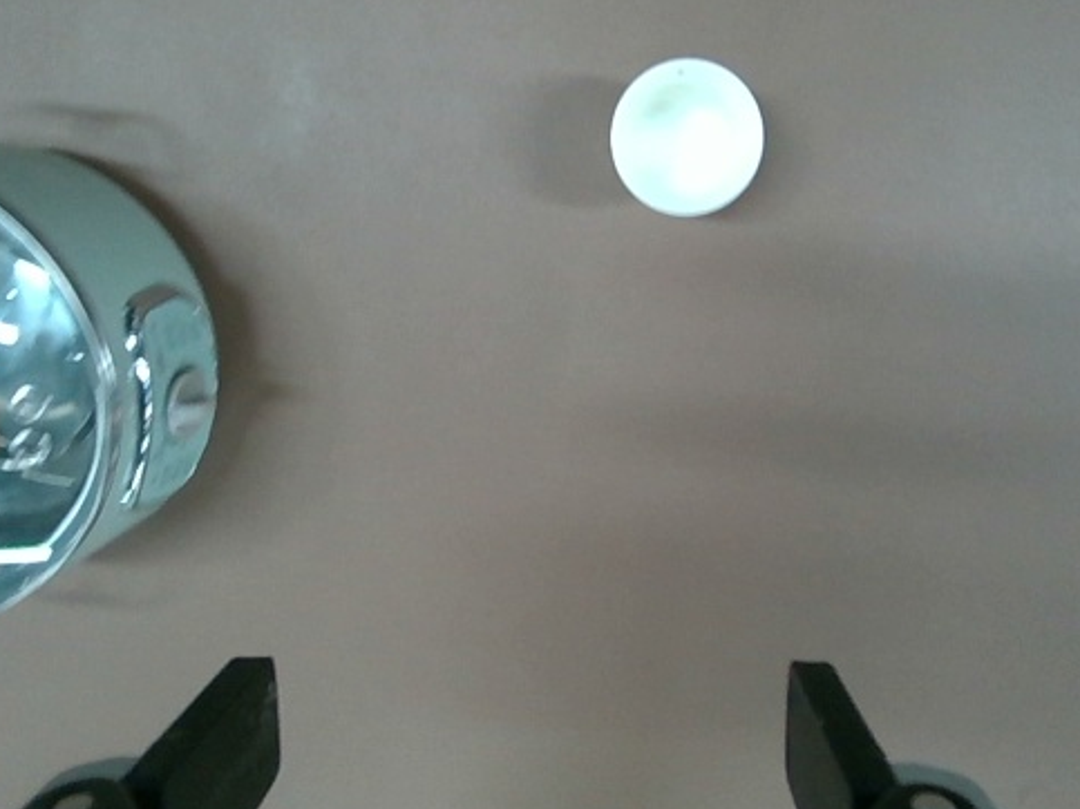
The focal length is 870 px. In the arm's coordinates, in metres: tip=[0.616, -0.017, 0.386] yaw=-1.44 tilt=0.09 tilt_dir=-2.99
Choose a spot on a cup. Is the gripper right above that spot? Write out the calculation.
Cup: pixel (687, 137)
Going straight down, the gripper lands at: (568, 366)
Offset right in the picture ≈ 0.067 m
Offset up in the picture ≈ 0.133 m
Picture right, in the arm's axes = (cos(yaw), sin(yaw)) = (cos(-1.44), sin(-1.44)) = (0.130, -0.991)
Picture up, in the arm's axes = (-sin(yaw), cos(yaw)) = (0.991, 0.130)
Move = offset right · picture right + offset up · picture up = 0.067 · (0.130, -0.991) + 0.133 · (0.991, 0.130) = (0.141, -0.049) m
Target = tip + move = (0.616, -0.017) + (0.141, -0.049) = (0.757, -0.066) m
Distance to move = √(0.141² + (-0.049)²) = 0.149 m
Lined up (within 0.02 m)? 0.149 ≥ 0.02, so no
